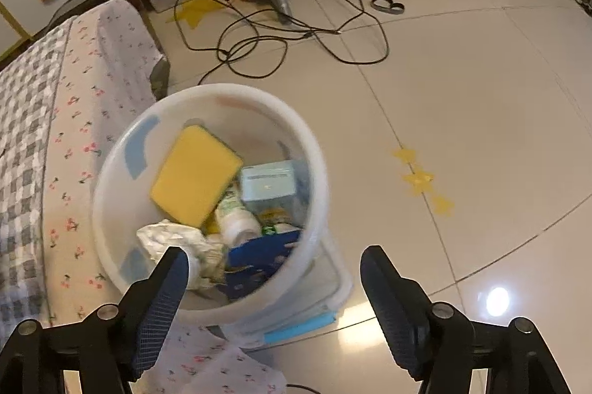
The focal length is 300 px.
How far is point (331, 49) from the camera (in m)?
0.637
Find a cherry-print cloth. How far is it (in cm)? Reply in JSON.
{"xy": [203, 385], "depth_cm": 23.3}
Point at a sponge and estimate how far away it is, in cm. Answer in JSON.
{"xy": [200, 166], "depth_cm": 25.9}
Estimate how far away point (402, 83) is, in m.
0.576
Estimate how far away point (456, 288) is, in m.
0.412
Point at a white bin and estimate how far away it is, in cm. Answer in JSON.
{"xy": [304, 294], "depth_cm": 34.2}
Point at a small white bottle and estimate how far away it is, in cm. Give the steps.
Position in the image: (239, 226)
Opposite edges: (219, 226), (247, 209)
Apparent span = √((247 − 219)² + (226 − 209)²) = 33 px
Actual span ≈ 3.1 cm
Depth = focal length × actual span / apparent span = 300 × 3.1 / 33 = 28.2 cm
